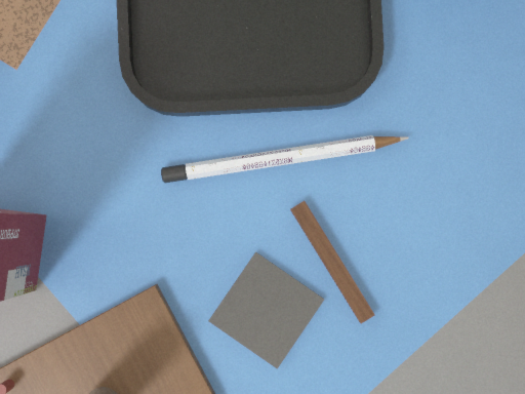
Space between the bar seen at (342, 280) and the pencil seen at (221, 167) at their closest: 2.2 cm
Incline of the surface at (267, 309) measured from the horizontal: 0 deg
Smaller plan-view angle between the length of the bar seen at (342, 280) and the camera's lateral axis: 58 deg
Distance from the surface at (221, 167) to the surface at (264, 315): 8.6 cm
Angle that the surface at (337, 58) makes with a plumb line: 90 deg
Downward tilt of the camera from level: 88 deg
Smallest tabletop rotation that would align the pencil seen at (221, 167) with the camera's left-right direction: 9 deg
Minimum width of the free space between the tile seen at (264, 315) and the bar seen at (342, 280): 1.0 cm
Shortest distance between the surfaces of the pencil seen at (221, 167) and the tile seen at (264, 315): 4.6 cm
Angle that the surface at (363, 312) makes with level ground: 1 deg
